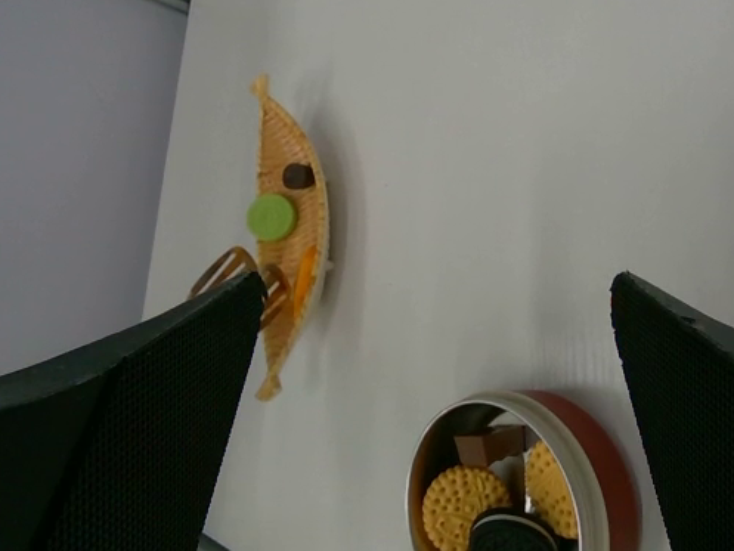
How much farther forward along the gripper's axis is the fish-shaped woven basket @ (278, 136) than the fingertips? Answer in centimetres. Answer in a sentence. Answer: Along where the gripper points, the separation between its tips and the fish-shaped woven basket @ (278, 136) is 31.4 cm.
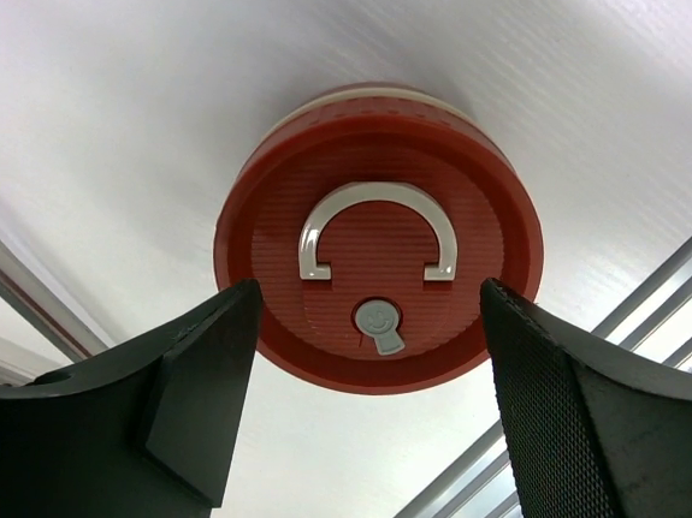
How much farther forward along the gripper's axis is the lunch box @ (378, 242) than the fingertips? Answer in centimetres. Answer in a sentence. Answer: Along where the gripper points, the separation between its tips and the lunch box @ (378, 242) is 1.8 cm.
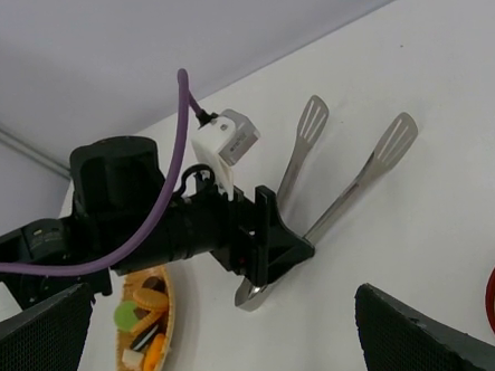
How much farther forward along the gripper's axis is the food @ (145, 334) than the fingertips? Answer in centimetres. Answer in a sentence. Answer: Along where the gripper points, the separation between its tips and the food @ (145, 334) is 17.2 cm.
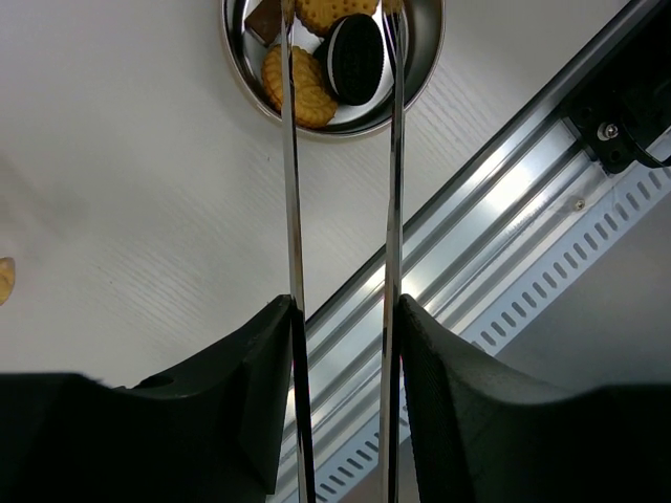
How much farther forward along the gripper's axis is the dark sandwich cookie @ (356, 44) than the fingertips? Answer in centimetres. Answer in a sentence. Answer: Along where the gripper points, the separation between its tips and the dark sandwich cookie @ (356, 44) is 14.2 cm.
